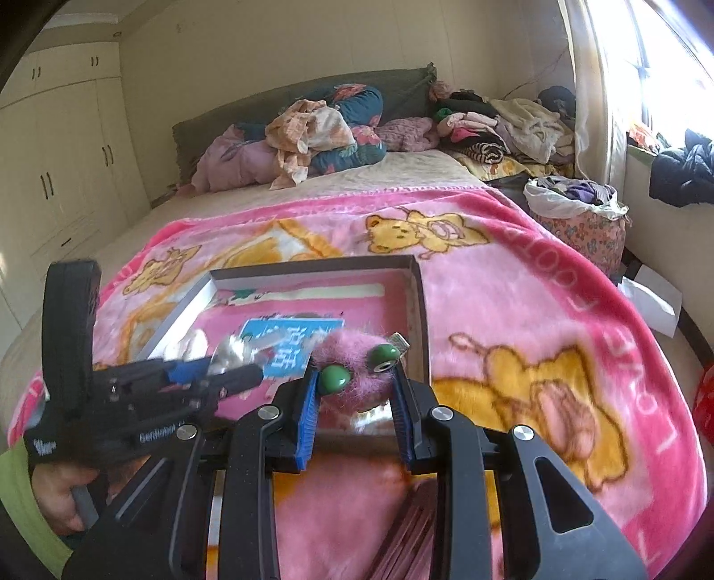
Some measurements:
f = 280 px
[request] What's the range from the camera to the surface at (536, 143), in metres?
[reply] 1.07 m
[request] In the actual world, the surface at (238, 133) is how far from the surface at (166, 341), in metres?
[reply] 1.88 m
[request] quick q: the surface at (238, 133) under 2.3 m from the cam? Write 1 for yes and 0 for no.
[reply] 1
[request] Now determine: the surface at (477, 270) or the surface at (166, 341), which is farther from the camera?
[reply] the surface at (477, 270)
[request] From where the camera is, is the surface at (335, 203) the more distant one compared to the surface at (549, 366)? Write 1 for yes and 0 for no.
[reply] 1
